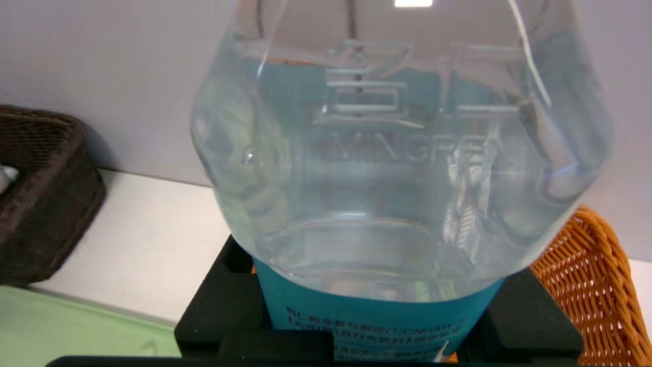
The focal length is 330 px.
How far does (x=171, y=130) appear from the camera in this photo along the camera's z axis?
0.344 meters

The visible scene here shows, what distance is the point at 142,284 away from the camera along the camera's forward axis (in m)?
0.360

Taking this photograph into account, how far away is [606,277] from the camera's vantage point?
0.247m

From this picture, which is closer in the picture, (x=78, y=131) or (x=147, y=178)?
(x=78, y=131)

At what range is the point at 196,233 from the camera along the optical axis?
0.394 meters

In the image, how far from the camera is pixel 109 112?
0.346 metres

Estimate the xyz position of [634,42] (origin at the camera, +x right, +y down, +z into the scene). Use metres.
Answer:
(0.175, -0.082, 0.187)

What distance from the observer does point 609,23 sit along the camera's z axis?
0.184 m

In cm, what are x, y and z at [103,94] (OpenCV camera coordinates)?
(-22.3, -9.0, 32.4)

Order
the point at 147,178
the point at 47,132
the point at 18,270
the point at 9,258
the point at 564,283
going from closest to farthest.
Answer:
the point at 564,283, the point at 9,258, the point at 18,270, the point at 47,132, the point at 147,178

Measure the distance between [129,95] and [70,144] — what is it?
9.4 centimetres

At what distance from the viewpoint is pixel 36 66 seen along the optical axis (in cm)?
31.4

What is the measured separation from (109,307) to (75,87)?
0.227 meters

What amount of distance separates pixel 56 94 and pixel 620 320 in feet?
1.759

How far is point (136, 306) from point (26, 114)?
253mm

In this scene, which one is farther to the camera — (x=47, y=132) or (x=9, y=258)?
(x=47, y=132)

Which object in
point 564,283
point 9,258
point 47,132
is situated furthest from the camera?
point 47,132

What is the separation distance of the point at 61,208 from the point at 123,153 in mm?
94

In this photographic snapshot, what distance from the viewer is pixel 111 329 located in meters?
0.329

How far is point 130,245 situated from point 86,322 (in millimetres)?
89

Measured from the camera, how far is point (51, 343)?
325 millimetres

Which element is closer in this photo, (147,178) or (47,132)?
(47,132)

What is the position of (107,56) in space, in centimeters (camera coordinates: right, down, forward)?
(-18.8, -10.9, 27.8)
